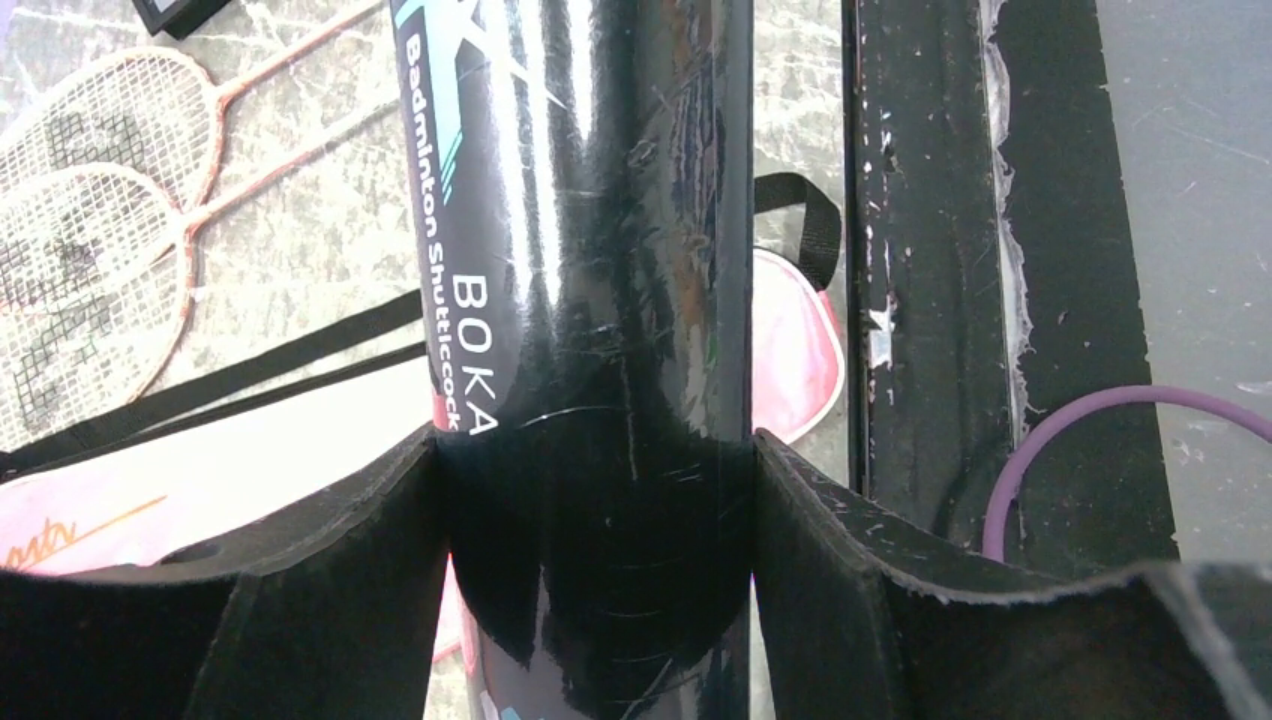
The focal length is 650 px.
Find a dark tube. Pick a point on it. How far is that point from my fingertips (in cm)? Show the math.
Where the fingertips would meet: at (607, 440), depth ~ 14.9 cm
Dark tube: at (576, 96), depth ~ 9.1 cm
Forward = object depth - fingertip depth = 9.1 - 14.9 = -5.8 cm
Right of the fingertips ~ -0.2 cm
Down from the fingertips ~ -5.5 cm
Total distance = sqrt(forward**2 + right**2 + down**2) = sqrt((-5.8)**2 + (-0.2)**2 + (-5.5)**2) = 8.0 cm
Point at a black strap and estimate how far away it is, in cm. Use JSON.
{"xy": [783, 188], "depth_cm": 35.0}
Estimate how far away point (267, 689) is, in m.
0.068
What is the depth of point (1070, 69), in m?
0.326
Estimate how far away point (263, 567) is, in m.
0.071
